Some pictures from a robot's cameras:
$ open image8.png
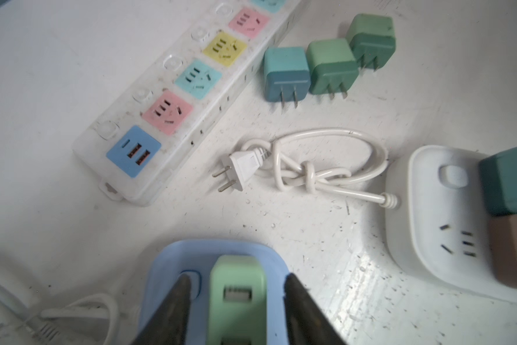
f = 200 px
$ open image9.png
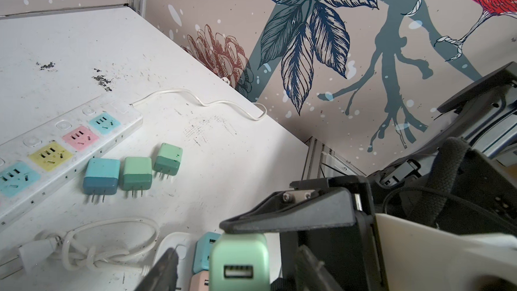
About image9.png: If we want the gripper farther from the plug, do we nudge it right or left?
right

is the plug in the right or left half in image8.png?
right

